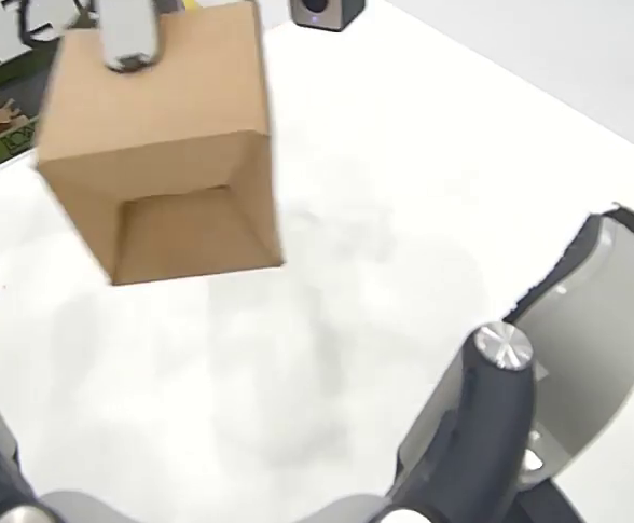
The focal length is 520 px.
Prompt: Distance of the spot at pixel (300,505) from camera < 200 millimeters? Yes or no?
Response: No.

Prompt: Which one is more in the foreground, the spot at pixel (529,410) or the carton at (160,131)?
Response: The spot at pixel (529,410).

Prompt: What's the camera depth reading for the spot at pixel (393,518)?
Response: 62 millimeters.

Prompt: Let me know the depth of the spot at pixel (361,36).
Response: 575 millimeters.

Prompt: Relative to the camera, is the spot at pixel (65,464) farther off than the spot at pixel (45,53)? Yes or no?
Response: No.

